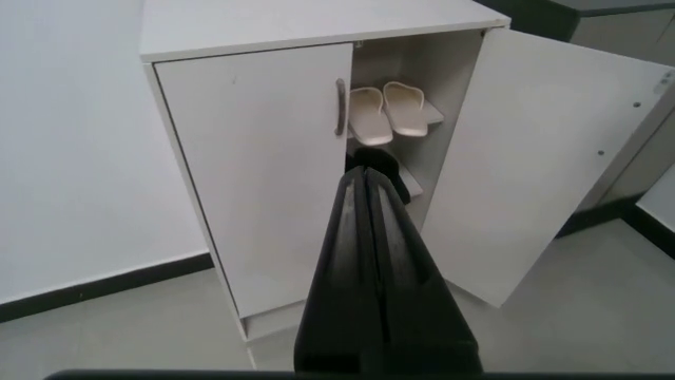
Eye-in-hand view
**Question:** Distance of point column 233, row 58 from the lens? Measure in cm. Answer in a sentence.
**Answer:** The distance from the camera to point column 233, row 58 is 41.4 cm.

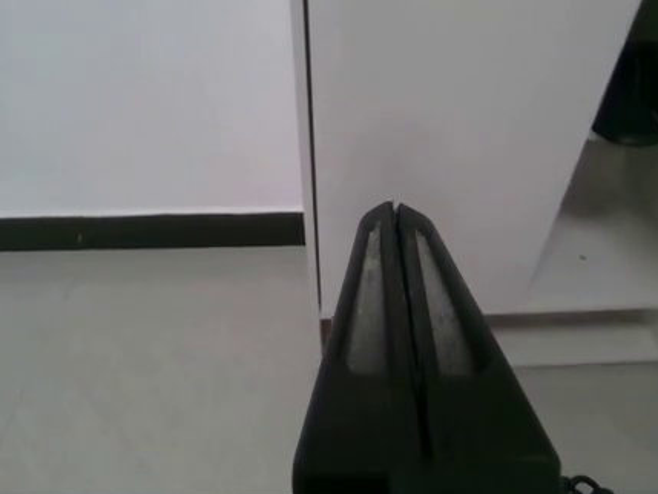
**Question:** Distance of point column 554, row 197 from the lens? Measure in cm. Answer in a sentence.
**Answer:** The distance from the camera to point column 554, row 197 is 49.4 cm.

